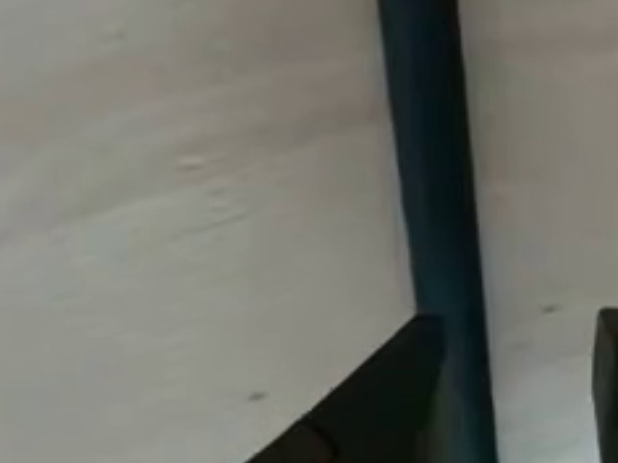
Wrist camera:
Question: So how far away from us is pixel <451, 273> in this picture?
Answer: 121 mm

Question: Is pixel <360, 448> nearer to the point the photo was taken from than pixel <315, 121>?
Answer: Yes

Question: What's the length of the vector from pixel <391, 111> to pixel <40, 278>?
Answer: 56 mm

